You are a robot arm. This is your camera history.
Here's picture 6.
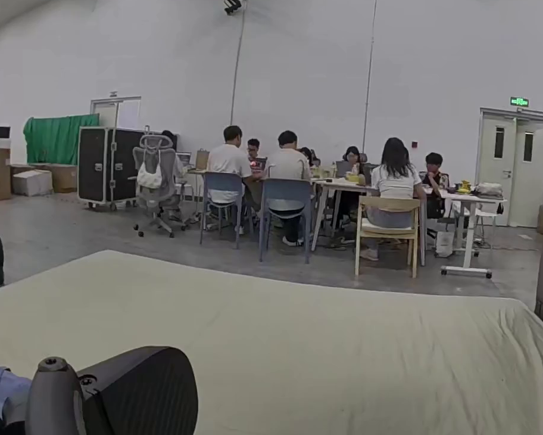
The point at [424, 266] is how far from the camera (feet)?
10.7
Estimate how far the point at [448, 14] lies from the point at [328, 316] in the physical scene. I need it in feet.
20.8
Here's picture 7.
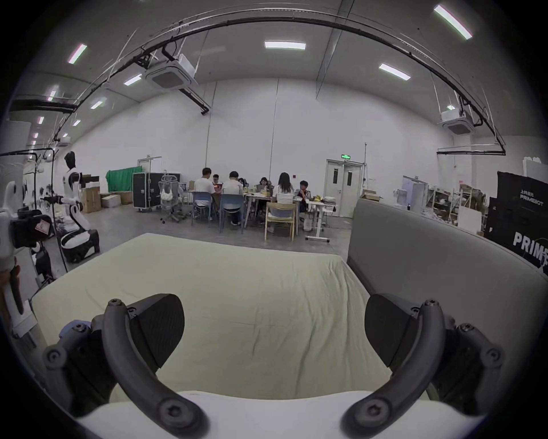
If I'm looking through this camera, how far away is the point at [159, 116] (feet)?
18.2
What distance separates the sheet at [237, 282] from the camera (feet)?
2.9
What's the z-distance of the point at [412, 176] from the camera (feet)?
18.3
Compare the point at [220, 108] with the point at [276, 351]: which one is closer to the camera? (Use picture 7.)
point at [276, 351]
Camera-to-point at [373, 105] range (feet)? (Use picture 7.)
16.4
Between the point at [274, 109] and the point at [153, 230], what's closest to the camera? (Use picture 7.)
point at [153, 230]
